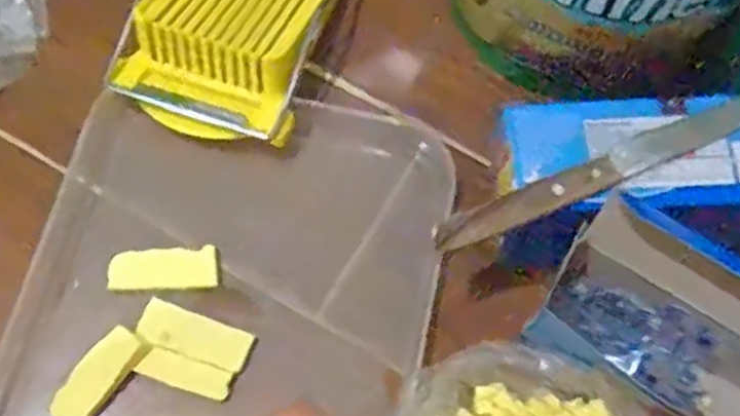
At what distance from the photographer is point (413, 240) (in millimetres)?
504

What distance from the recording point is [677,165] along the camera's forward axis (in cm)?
43.9

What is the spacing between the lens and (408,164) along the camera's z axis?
52.0 centimetres

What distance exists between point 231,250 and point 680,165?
10.92 inches

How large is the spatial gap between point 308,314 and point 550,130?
186 millimetres

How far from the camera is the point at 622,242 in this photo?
44.7cm

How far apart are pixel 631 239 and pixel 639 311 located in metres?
0.04

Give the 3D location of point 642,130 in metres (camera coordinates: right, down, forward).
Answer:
(0.153, -0.043, 0.444)

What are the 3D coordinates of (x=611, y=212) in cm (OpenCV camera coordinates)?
(13.5, 0.2, 44.1)

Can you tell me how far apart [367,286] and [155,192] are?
0.15m

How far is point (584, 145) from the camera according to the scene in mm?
439

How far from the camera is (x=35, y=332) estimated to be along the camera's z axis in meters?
0.46

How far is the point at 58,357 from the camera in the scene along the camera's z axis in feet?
1.52

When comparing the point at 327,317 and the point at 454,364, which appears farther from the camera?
the point at 327,317

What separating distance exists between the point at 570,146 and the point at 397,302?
143 mm

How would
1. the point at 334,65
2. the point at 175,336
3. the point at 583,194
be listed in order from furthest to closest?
the point at 334,65, the point at 175,336, the point at 583,194

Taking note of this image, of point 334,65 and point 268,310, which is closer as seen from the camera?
point 268,310

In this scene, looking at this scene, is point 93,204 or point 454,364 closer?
point 454,364

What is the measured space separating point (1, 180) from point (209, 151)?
0.489 feet

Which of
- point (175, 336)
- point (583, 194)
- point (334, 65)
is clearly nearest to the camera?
point (583, 194)

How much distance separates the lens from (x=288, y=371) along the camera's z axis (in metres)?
0.48

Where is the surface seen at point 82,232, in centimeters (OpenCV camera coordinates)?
(-18.2, 1.6, 49.8)

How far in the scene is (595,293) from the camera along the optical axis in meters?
0.46
